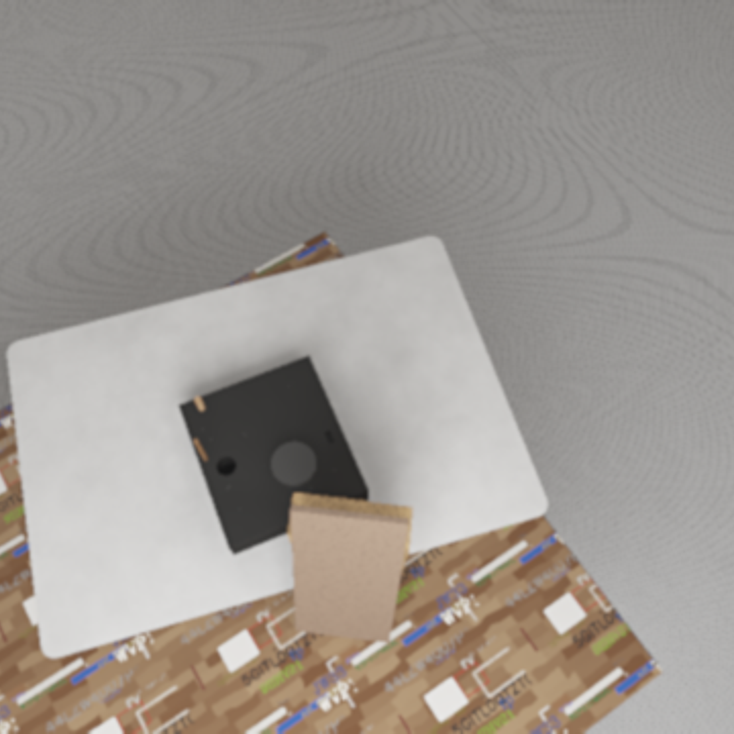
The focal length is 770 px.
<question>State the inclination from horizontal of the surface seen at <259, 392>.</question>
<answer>0 deg</answer>
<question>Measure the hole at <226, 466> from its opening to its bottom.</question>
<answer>3cm</answer>
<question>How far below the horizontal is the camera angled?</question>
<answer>66 deg</answer>
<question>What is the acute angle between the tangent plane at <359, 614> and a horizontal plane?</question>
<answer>71 deg</answer>
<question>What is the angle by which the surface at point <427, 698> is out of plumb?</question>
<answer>90 deg</answer>
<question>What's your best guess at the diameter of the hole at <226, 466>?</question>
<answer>2cm</answer>
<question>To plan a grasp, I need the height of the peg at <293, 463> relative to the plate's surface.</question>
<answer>1cm</answer>
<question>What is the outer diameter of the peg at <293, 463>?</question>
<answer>5cm</answer>
